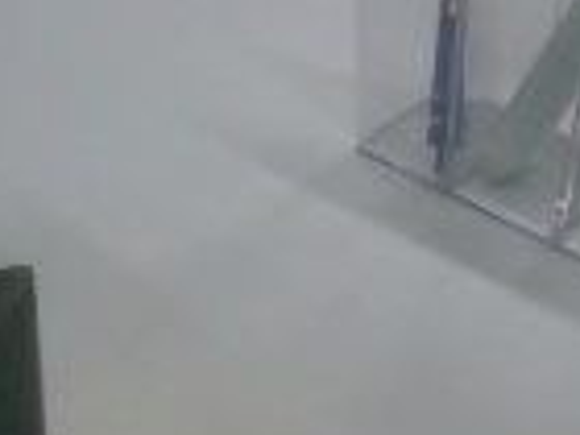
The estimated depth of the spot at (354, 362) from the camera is 25.2 centimeters.
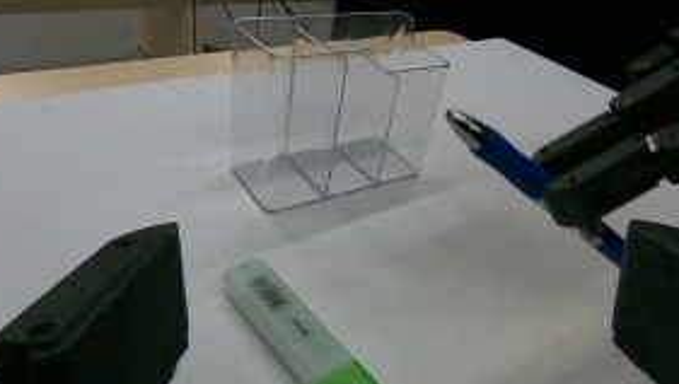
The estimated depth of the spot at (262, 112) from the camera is 30.3 centimeters.
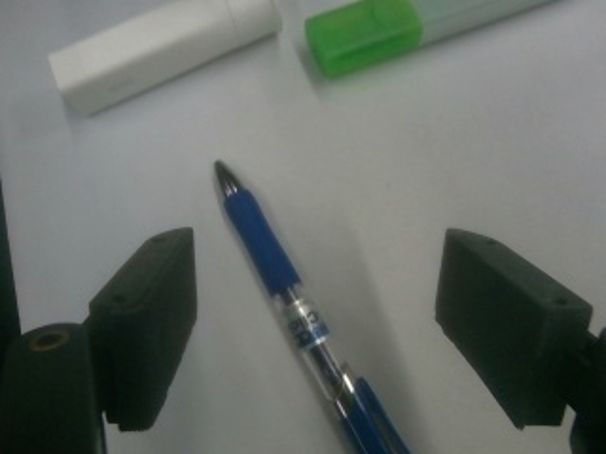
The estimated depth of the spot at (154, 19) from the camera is 15.3 centimeters.
